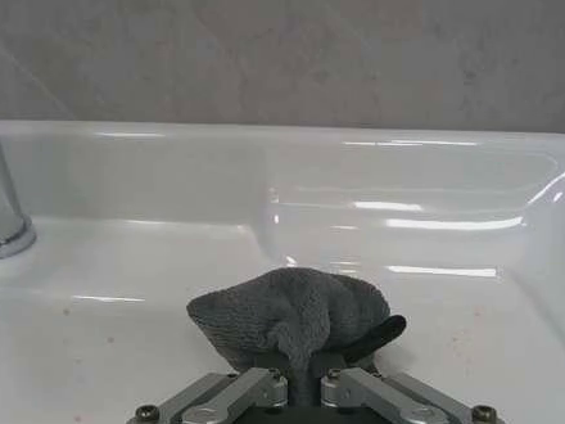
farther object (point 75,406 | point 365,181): Point 365,181
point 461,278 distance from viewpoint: 12.7 inches
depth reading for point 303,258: 13.2 inches
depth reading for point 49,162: 14.1 inches
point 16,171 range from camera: 14.2 inches
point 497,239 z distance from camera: 13.4 inches
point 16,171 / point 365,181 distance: 9.8 inches
